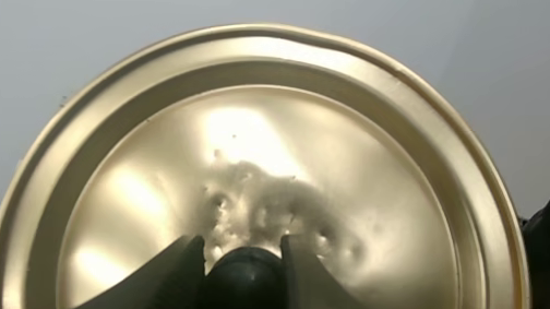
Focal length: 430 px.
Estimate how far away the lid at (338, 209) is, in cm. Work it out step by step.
Physical span ≈ 16.0 cm
Opposite edges: (19, 168), (518, 233)
Span in pixels = sqrt((518 - 19)^2 + (233 - 168)^2) = 503 px
Depth = focal length * physical span / span in pixels = 430 * 16.0 / 503 = 13.7 cm
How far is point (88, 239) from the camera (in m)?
0.144
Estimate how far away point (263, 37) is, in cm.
14.0
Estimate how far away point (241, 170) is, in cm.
14.5
